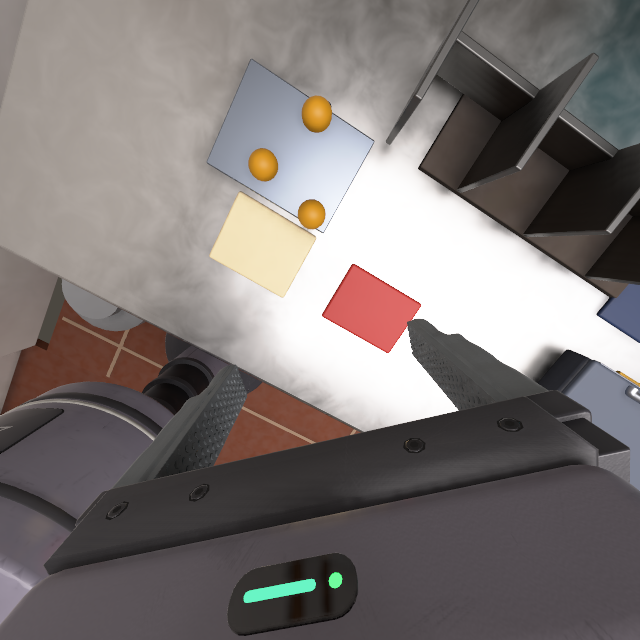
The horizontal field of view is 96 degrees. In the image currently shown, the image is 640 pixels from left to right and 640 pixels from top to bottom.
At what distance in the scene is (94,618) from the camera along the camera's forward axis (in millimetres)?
45

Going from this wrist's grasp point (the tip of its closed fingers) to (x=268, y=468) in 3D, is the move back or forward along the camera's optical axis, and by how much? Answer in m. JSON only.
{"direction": "back", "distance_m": 0.116}

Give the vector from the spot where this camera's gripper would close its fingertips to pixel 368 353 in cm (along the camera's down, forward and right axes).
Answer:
(2.6, 25.9, 7.2)

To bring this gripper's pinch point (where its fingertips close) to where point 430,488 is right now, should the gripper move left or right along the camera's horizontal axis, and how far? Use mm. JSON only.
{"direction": "right", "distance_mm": 18}

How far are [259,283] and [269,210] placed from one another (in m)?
0.100

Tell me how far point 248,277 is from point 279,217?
9.3cm

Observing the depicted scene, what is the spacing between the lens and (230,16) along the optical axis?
33.6 centimetres

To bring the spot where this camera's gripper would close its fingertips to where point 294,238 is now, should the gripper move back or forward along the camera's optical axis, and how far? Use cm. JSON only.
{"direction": "forward", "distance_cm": 20.8}

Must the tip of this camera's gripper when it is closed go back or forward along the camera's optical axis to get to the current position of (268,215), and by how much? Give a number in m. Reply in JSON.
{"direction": "forward", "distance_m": 0.200}

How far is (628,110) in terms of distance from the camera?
0.358 meters

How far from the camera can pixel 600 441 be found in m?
0.065

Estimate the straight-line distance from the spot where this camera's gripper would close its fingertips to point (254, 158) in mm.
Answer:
276

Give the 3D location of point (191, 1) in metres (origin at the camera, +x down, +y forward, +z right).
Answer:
(-0.370, 0.332, -0.149)

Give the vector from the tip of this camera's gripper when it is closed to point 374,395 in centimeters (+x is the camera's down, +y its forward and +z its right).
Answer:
(9.6, 27.7, 8.5)

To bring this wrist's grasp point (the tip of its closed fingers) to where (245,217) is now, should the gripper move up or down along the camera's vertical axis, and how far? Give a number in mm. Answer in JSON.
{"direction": "up", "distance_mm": 164}

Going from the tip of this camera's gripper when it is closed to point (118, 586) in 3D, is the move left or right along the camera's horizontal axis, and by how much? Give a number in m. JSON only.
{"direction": "left", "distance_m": 0.037}

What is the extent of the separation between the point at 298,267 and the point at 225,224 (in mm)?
114

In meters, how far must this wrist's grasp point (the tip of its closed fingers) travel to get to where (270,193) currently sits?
0.268

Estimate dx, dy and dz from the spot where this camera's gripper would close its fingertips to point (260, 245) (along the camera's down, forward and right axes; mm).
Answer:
(-128, 211, -85)

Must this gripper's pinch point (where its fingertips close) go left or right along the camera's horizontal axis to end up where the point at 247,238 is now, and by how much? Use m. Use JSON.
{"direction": "left", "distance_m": 0.102}
